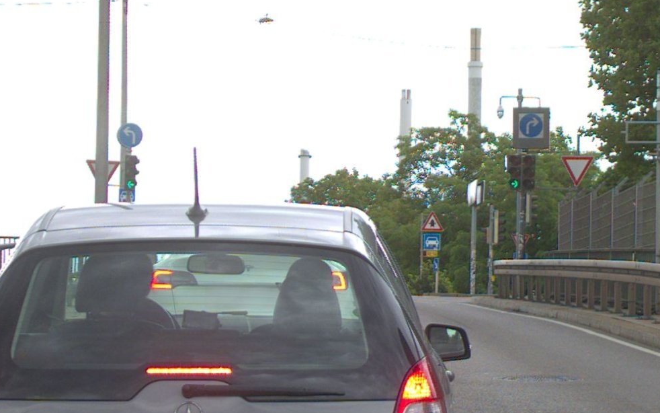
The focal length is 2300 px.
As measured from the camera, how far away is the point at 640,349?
27598mm

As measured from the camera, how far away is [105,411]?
6.77 meters

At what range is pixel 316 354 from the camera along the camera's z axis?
7357mm

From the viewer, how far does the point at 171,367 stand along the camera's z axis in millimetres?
6831

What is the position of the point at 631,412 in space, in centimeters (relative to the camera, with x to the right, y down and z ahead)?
(240, 163, 1830)

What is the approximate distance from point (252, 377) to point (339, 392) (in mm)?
516

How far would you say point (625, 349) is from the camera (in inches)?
1087

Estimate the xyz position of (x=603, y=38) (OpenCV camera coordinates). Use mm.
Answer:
(5369, -3273, 45166)

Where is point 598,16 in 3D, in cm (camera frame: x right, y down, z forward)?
(524, -368, 4503)

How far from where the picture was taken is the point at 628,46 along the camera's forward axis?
142ft

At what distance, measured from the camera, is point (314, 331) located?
7.77 metres

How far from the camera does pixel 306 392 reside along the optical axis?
6763 mm

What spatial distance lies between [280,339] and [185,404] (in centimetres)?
89

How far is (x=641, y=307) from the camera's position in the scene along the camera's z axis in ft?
116
